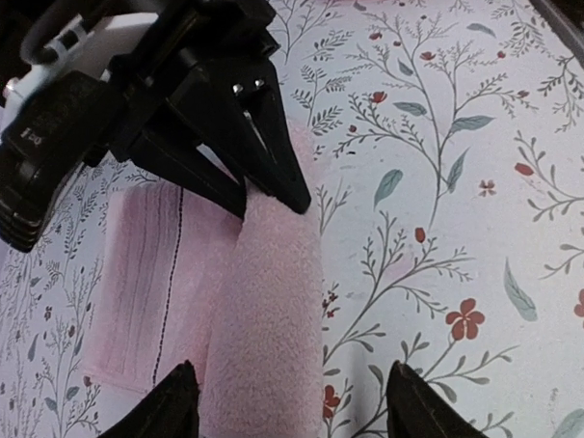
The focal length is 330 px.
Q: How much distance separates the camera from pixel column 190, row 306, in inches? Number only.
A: 7.4
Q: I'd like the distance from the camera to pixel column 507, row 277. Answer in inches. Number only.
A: 5.0
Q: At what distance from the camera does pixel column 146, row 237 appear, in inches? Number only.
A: 9.1
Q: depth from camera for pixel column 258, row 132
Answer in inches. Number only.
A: 6.4
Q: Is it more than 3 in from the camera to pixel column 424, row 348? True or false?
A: True
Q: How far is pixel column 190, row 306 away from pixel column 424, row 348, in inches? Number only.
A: 5.3
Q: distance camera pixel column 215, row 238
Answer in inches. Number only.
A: 7.9
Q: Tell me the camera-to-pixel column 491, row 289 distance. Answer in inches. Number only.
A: 5.0
